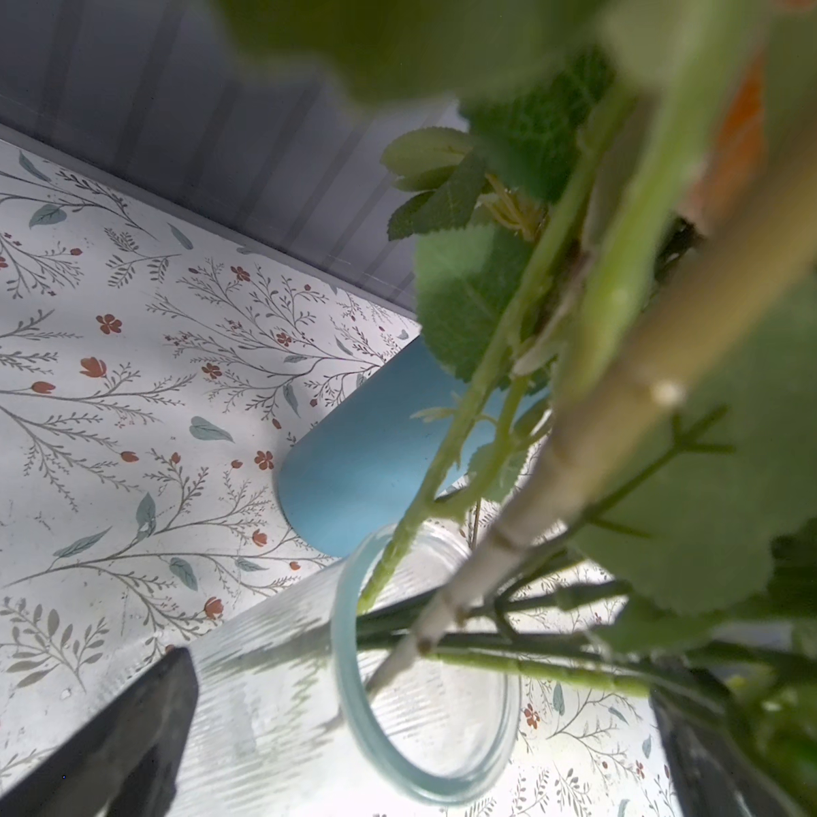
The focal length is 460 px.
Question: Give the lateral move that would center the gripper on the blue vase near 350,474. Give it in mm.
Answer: Left by 44 mm.

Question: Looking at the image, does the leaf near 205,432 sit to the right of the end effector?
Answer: No.

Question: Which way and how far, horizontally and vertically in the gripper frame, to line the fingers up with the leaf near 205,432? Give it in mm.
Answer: Left by 156 mm and down by 78 mm.

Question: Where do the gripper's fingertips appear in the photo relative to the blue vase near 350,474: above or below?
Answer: Below.

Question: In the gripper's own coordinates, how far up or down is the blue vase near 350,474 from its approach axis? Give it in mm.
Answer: Down by 84 mm.

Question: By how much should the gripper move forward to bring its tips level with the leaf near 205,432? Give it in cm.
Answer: 23.6 cm.

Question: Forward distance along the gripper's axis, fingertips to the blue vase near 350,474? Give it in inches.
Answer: 7.5 in.

